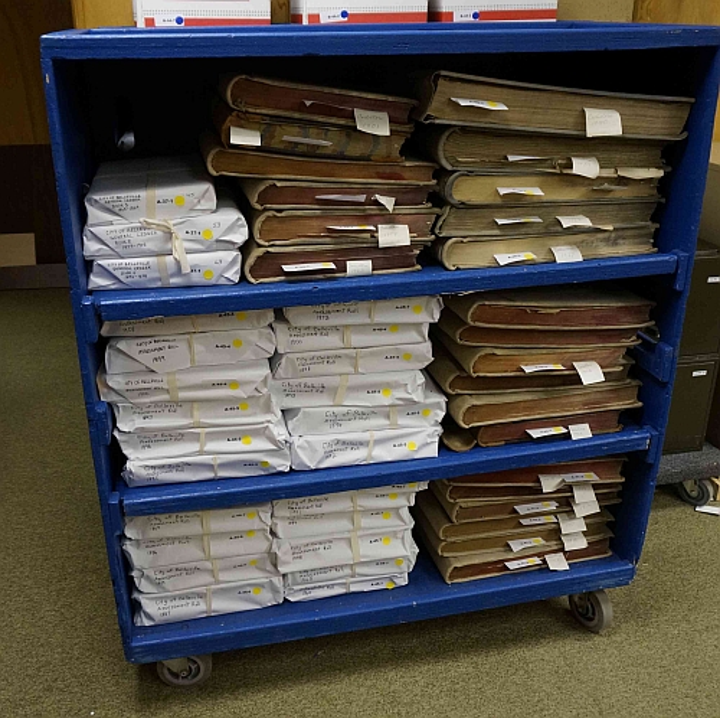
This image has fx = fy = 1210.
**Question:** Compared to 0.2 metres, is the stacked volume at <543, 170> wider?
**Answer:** Yes

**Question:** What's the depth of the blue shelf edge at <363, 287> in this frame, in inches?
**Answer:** Around 95.6 inches.

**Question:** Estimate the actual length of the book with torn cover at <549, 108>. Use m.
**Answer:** 0.539 metres end to end.

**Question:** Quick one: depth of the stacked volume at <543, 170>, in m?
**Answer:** That's 2.516 metres.

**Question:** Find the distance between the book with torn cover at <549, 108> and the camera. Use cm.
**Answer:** About 245.2 centimetres.

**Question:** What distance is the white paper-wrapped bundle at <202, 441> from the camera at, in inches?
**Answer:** Maybe 100.2 inches.

